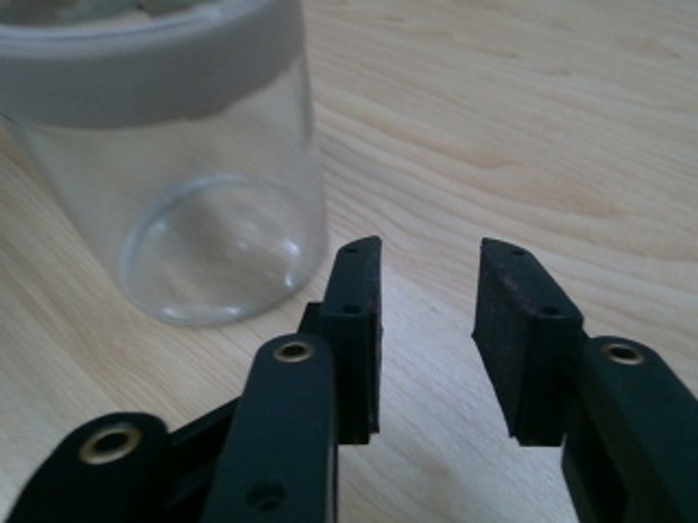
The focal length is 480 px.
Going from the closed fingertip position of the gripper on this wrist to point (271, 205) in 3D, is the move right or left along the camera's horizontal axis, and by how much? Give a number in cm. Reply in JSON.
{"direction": "left", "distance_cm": 4.2}

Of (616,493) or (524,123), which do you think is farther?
(524,123)

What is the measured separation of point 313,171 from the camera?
157mm

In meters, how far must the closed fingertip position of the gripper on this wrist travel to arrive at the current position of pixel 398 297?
0.052

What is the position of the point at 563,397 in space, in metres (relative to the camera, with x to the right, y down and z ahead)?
(0.035, 0.023, 0.075)

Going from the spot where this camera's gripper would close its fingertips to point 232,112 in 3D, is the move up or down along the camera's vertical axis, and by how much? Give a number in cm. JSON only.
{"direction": "up", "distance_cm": 4.3}

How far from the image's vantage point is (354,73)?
0.268 metres

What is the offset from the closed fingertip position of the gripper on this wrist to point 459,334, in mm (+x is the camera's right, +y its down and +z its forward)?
(17, 17, 40)

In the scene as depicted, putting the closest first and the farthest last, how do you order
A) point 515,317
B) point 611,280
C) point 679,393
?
point 679,393
point 515,317
point 611,280

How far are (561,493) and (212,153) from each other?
12.4cm

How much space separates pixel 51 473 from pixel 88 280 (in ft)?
0.447

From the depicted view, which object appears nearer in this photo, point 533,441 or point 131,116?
point 533,441

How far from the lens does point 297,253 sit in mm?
161

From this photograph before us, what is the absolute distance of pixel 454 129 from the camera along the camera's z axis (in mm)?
227

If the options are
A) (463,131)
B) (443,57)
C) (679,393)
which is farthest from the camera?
(443,57)

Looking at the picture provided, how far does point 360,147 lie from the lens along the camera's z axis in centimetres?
22.1

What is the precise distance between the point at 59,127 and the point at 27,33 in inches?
0.72

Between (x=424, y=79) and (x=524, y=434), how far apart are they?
224 mm

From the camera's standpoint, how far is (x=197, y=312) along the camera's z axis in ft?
0.520

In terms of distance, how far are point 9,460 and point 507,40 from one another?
1.019ft

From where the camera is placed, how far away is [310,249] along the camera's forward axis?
0.166m

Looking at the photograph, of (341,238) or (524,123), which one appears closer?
(341,238)

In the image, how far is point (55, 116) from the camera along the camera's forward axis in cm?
10.4

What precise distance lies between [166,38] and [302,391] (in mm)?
76

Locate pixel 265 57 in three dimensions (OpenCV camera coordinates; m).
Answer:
(-0.020, -0.049, 0.116)

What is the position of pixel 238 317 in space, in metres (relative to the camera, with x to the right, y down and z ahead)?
(-0.036, 0.018, 0.161)

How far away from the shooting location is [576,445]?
0.231 ft
